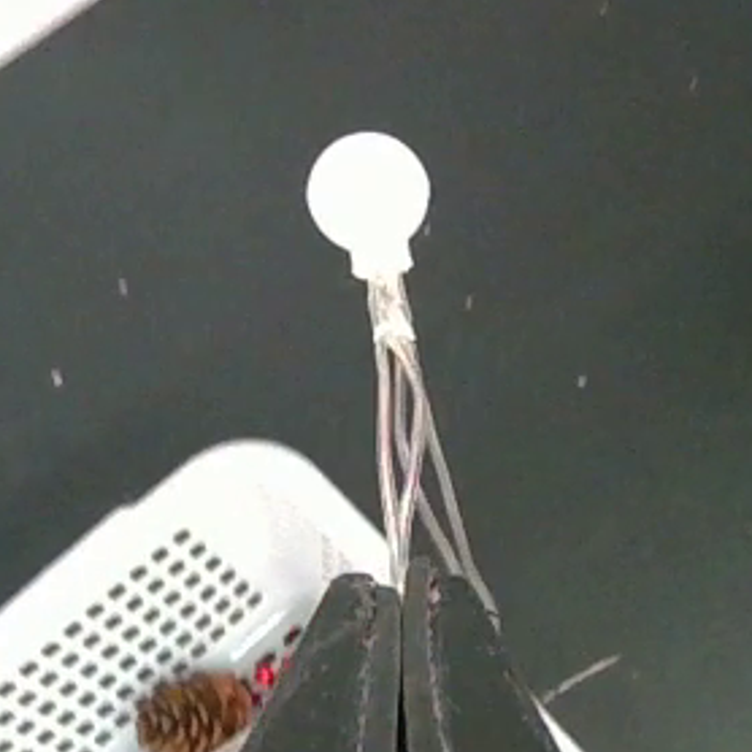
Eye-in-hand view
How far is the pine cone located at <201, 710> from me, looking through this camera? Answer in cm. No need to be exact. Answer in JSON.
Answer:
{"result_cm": 42}
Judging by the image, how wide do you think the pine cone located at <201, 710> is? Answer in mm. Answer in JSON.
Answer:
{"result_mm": 31}
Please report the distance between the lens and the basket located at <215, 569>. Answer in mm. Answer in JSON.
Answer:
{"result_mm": 429}
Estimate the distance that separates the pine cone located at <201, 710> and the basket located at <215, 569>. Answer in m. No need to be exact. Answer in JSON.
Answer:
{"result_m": 0.06}
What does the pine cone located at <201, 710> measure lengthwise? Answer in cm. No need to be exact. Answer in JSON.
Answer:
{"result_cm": 5}
